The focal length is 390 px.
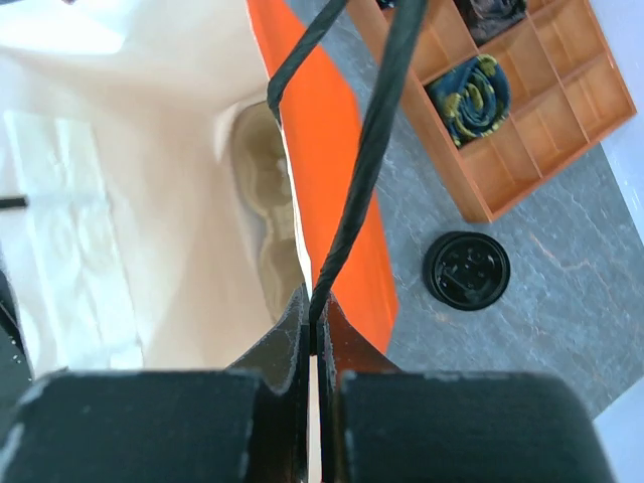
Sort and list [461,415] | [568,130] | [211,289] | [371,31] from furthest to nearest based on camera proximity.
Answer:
[568,130]
[371,31]
[211,289]
[461,415]

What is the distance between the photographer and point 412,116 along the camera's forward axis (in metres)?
0.460

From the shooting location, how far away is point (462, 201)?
1.560ft

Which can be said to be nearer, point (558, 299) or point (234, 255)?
point (234, 255)

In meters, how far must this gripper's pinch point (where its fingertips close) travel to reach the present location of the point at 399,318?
0.348

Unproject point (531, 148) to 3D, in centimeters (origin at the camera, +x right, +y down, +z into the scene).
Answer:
(27.8, -12.3, 51.2)

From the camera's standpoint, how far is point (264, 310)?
37.5 cm

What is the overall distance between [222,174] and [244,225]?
52mm

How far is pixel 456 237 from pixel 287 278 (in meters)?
0.203

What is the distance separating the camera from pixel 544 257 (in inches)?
20.82

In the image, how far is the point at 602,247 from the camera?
1.818 ft

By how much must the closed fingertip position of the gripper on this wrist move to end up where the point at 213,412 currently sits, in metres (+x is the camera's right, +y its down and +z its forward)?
(-0.007, -0.007, -0.117)

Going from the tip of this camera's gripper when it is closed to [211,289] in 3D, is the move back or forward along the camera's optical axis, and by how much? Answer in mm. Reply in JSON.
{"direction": "forward", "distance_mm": 207}

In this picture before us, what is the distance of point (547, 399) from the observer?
3.3 cm

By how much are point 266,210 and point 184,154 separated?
8.8 centimetres

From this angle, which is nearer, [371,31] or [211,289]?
[211,289]

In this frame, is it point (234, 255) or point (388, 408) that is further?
point (234, 255)

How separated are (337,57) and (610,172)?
422 mm

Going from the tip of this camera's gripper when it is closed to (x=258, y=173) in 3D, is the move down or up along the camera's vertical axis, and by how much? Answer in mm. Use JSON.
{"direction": "up", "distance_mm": 86}

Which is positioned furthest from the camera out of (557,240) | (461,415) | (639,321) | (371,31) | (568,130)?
(639,321)

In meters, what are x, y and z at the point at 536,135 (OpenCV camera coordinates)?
(0.286, -0.141, 0.515)

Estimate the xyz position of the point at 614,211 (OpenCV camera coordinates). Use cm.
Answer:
(42.1, -4.4, 55.7)

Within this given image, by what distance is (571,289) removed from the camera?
0.542 m

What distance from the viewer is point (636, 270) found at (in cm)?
57.2

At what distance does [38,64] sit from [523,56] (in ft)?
1.658

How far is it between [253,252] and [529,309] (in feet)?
1.264

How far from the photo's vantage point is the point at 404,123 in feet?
1.542
